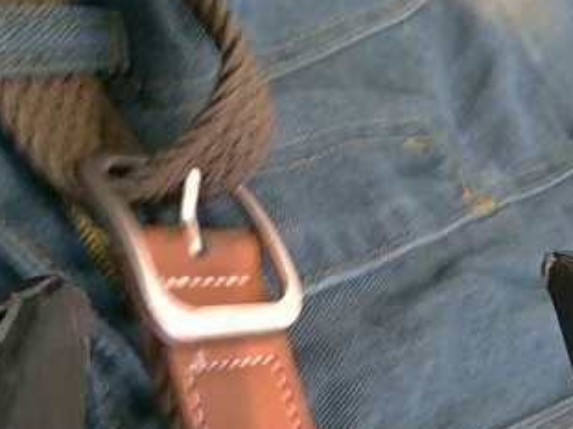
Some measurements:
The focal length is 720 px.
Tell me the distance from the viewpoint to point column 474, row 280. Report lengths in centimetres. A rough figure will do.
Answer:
23 centimetres
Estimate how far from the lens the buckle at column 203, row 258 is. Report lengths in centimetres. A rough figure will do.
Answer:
14 centimetres
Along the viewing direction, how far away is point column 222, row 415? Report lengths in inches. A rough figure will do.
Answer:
5 inches
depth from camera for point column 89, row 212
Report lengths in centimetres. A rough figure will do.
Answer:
13 centimetres
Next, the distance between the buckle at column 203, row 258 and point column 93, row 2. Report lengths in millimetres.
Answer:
71 millimetres
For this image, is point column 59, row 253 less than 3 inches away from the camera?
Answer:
no
